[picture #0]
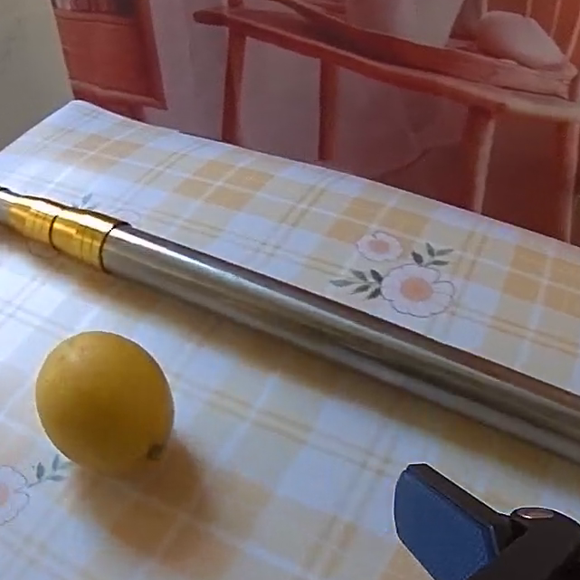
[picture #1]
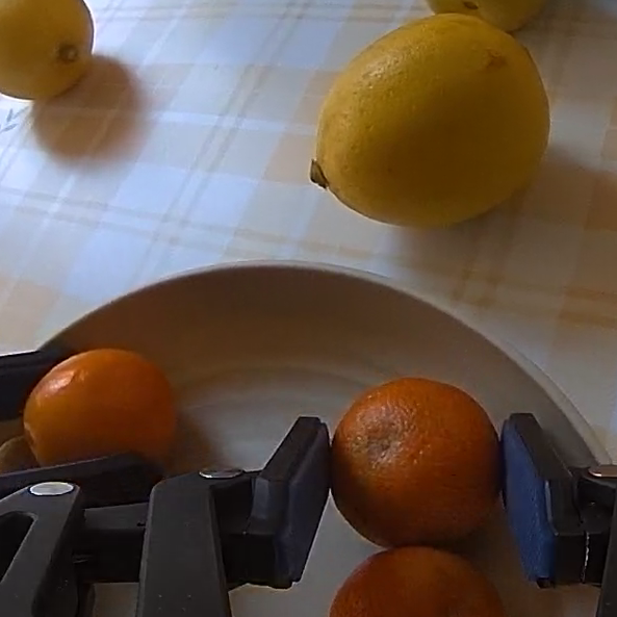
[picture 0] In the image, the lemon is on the left.
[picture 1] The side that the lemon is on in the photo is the right.
